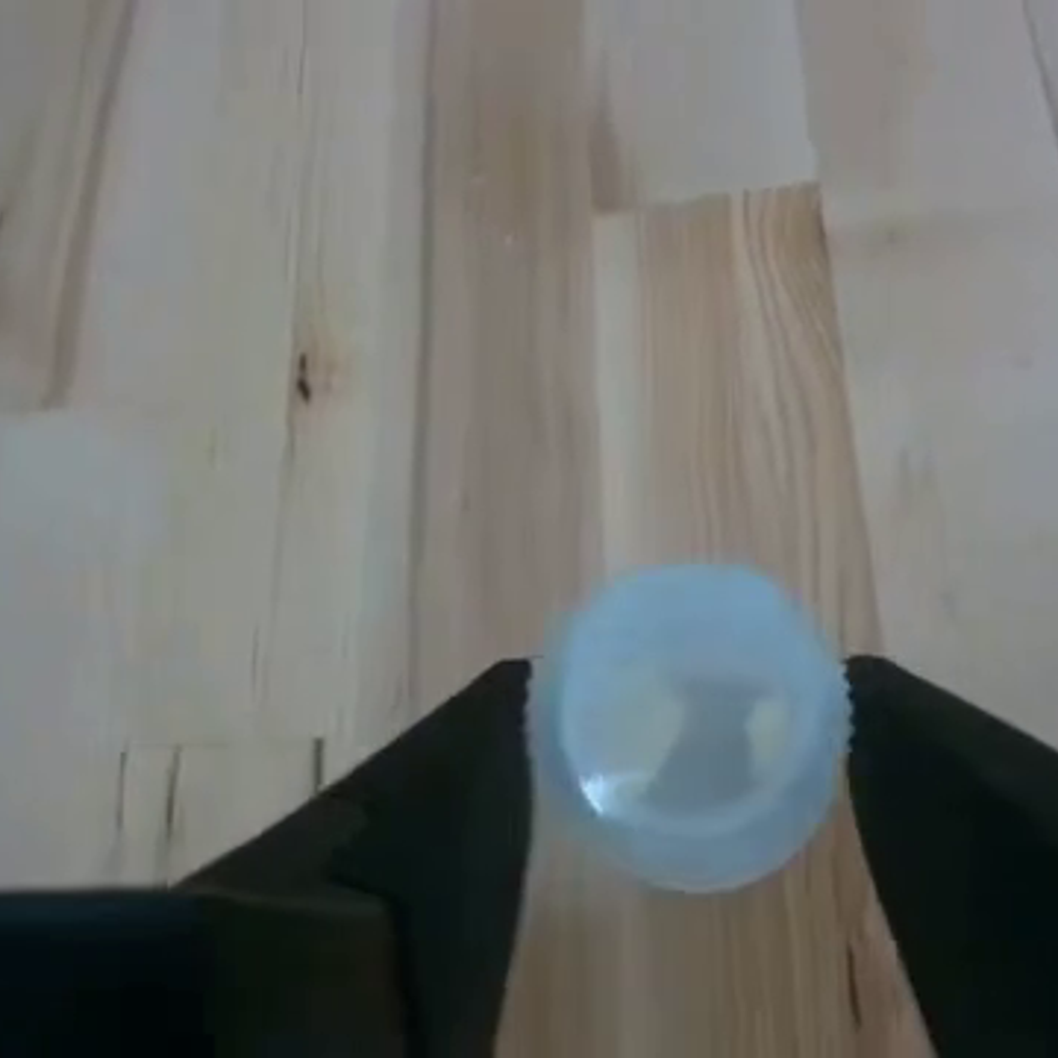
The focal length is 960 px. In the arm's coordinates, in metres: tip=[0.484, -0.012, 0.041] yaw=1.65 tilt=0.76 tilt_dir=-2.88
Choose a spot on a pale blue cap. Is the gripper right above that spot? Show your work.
Pale blue cap: pixel (689, 727)
Where the gripper would land: (688, 707)
Gap right in the image ≈ 0.002 m
Gap up in the image ≈ -0.006 m
Image right, in the arm's axes = (cos(yaw), sin(yaw)) = (cos(1.65), sin(1.65)) = (-0.079, 0.997)
Image up, in the arm's axes = (-sin(yaw), cos(yaw)) = (-0.997, -0.079)
Move = gap right × image right + gap up × image up = 0.002 × (-0.079, 0.997) + (-0.006) × (-0.997, -0.079) = (0.006, 0.002) m
Goal = tip + move = (0.484, -0.012) + (0.006, 0.002) = (0.490, -0.010) m
Length of the move = √(0.006² + 0.002²) = 0.006 m
Lined up (within 0.02 m)? 0.006 < 0.02, so yes
